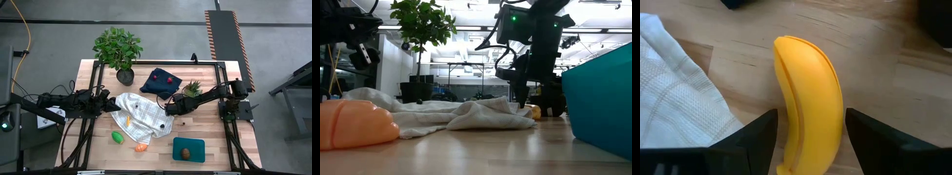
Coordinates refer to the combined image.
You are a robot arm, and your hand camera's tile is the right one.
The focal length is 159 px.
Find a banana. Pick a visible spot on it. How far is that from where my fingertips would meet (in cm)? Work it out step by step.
Where the fingertips would meet: at (814, 114), depth ≈ 10.9 cm
Banana: at (807, 105), depth ≈ 9.8 cm
Forward = object depth − fingertip depth = 9.8 − 10.9 = -1.1 cm
Right of the fingertips ≈ -0.5 cm
Down from the fingertips ≈ -0.8 cm
Total distance = √(forward² + right² + down²) = √((-1.1)² + (-0.5)² + (-0.8)²) = 1.4 cm
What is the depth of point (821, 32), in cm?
11.6
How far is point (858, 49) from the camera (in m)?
0.114
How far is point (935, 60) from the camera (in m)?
0.112
